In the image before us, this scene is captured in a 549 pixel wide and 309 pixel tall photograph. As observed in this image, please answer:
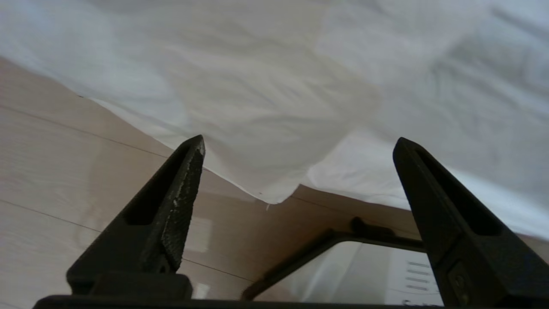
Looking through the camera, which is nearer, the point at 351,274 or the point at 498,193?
the point at 498,193

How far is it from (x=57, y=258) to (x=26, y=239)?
0.265ft

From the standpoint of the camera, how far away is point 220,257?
608 millimetres

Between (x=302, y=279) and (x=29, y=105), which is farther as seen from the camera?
(x=29, y=105)

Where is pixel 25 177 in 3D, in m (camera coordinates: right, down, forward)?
(-0.549, 0.041, 0.613)

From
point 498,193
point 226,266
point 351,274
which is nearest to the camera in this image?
point 498,193

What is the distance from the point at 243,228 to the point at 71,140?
1.401ft

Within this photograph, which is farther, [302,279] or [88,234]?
[88,234]

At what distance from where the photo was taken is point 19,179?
613 millimetres

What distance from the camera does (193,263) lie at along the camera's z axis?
0.613 m

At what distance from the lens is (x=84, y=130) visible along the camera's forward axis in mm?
616

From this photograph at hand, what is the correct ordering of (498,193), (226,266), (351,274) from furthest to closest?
1. (226,266)
2. (351,274)
3. (498,193)

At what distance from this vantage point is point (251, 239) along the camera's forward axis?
0.607m

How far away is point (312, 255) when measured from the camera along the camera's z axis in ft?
1.246

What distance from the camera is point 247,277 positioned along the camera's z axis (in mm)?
604

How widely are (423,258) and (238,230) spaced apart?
36.6 cm

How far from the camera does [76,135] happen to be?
0.616 meters

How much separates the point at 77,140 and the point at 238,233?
0.411m

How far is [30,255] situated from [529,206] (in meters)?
0.885

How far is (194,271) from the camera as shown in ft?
2.005

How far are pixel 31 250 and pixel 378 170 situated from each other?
0.746 metres

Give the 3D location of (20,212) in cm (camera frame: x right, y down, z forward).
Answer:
(-56.0, 11.8, 61.4)

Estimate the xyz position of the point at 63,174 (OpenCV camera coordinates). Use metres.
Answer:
(-0.466, 0.034, 0.614)
